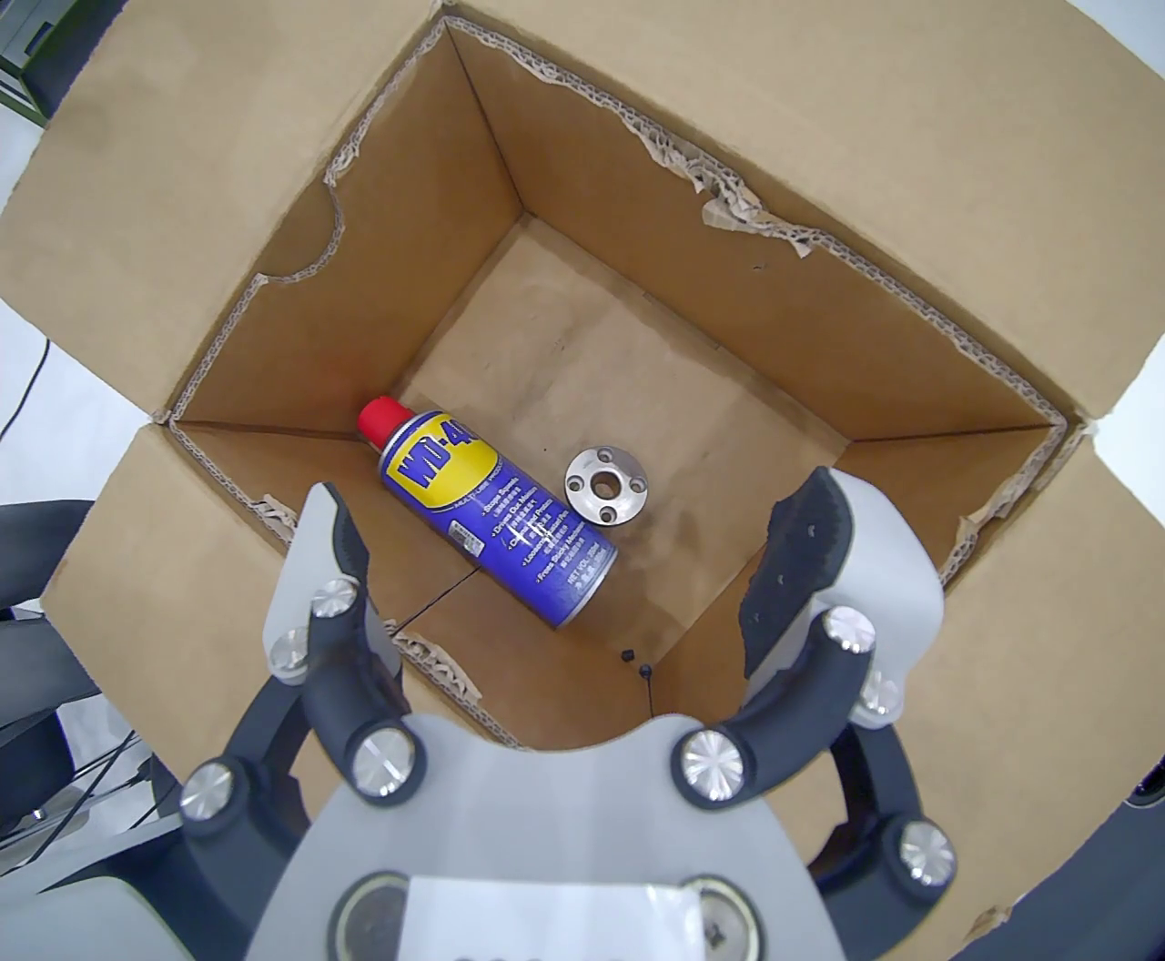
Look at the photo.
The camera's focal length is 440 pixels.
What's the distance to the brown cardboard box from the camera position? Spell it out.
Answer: Eighteen centimetres
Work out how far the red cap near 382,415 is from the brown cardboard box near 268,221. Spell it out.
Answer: Thirteen centimetres
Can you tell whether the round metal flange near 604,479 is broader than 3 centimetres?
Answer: Yes
